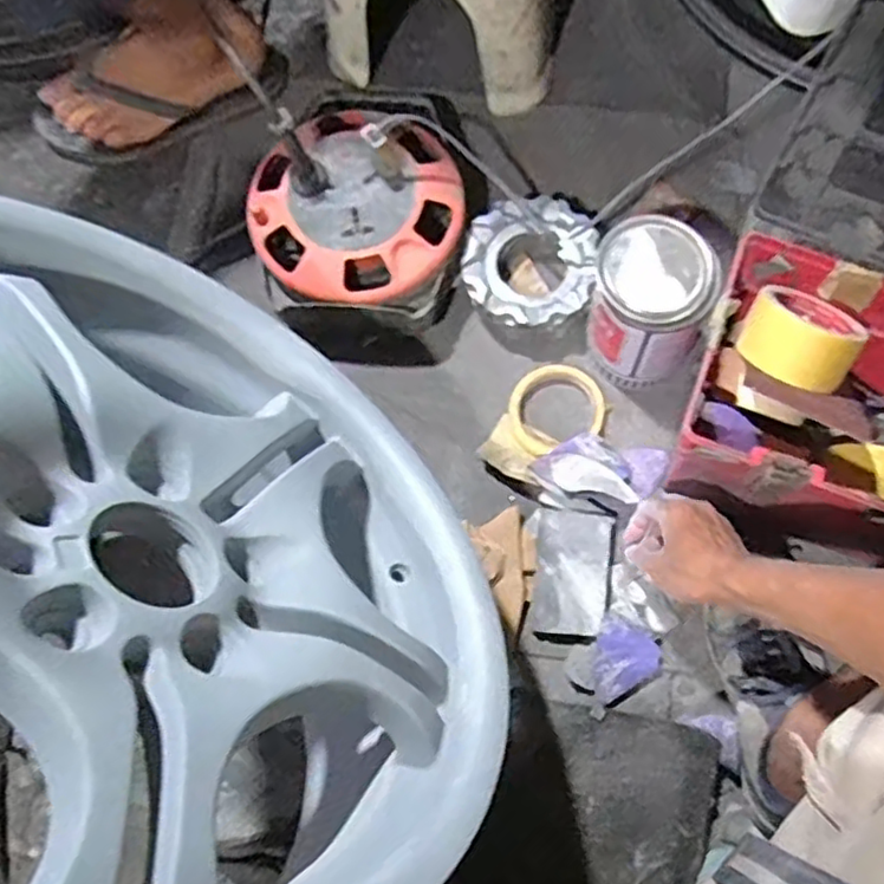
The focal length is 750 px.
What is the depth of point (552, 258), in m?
0.714
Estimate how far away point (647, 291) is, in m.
0.637
